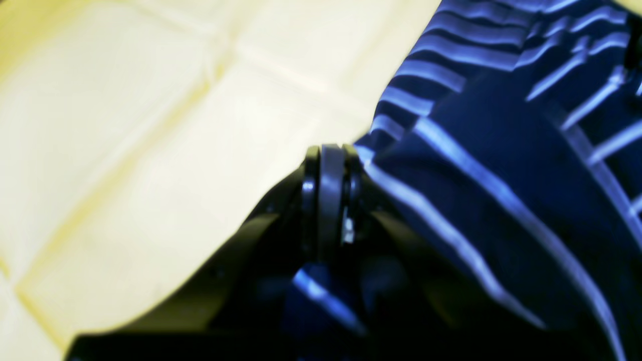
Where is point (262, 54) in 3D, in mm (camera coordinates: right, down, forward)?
(-59, -118, 250)

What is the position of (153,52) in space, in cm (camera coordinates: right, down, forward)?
(-16.7, -12.7, 26.2)

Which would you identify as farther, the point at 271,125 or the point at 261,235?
the point at 271,125

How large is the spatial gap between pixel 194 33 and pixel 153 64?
51mm

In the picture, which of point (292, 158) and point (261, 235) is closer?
point (261, 235)

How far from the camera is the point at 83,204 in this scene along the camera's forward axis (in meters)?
0.211

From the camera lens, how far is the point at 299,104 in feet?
0.750

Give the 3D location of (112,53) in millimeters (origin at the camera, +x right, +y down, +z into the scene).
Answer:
(-212, -128, 266)

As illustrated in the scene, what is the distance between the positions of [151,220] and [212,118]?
94mm

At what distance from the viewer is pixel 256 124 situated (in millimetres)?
226

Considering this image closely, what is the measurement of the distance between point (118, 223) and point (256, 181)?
0.352 ft

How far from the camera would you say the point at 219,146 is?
0.730 feet

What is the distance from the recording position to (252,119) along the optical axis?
0.749ft

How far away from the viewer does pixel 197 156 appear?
0.221 metres

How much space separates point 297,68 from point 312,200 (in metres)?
0.182

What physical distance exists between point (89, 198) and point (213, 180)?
9.9 cm

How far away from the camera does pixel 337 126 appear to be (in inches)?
8.61

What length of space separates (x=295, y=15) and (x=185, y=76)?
11.9 centimetres

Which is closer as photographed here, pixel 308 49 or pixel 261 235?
pixel 261 235

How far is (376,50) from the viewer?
239mm

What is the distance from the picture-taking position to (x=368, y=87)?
0.228m
